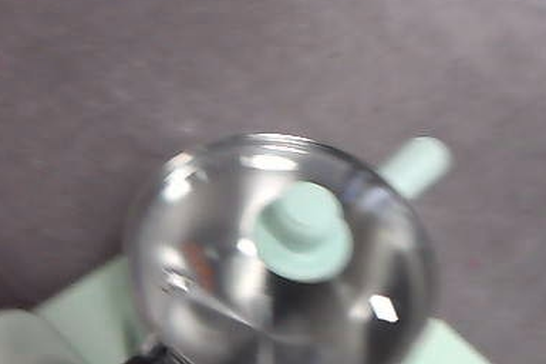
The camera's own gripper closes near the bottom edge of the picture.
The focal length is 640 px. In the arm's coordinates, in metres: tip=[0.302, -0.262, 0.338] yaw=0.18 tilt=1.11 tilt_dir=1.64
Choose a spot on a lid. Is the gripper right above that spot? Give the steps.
Lid: at (285, 266)
Spot straight below the gripper: below the picture
Error right in the picture ≈ -0.009 m
Error up in the picture ≈ 0.123 m
Picture right, in the arm's axes = (cos(yaw), sin(yaw)) = (cos(0.18), sin(0.18)) = (0.984, 0.179)
Picture up, in the arm's axes = (-sin(yaw), cos(yaw)) = (-0.179, 0.984)
Move = error right × picture right + error up × picture up = -0.009 × (0.984, 0.179) + 0.123 × (-0.179, 0.984) = (-0.031, 0.119) m
New position = tip + move = (0.302, -0.262) + (-0.031, 0.119) = (0.271, -0.143) m
Length of the move = √((-0.031)² + 0.119²) = 0.123 m
Lined up (within 0.02 m)? 0.123 ≥ 0.02, so no
